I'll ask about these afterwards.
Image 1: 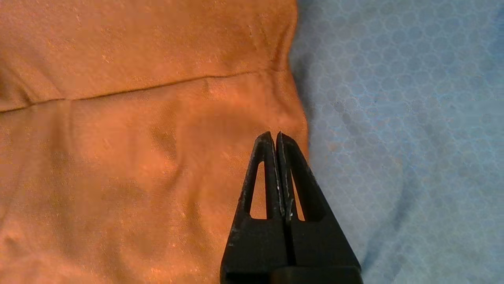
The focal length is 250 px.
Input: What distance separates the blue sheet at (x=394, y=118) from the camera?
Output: 13.8 cm
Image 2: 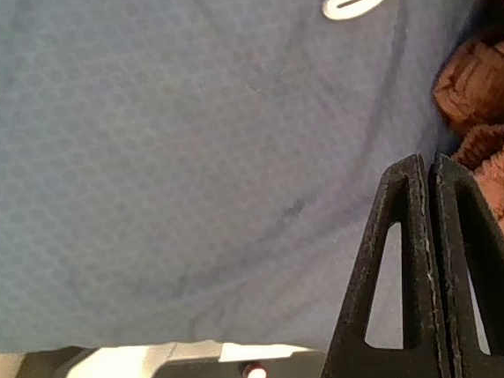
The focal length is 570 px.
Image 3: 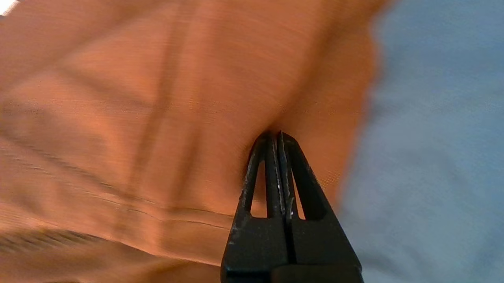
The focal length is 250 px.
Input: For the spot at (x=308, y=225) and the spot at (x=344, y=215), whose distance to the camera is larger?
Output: the spot at (x=344, y=215)
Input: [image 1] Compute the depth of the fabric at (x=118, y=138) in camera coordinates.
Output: 15.0 cm
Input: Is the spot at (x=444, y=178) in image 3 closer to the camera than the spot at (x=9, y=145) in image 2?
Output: yes
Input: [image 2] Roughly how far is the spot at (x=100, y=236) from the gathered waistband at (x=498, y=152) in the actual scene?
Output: 21.4 cm
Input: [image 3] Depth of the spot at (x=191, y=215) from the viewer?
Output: 15.2 cm
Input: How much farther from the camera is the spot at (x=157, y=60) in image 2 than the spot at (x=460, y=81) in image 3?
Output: 11.6 cm
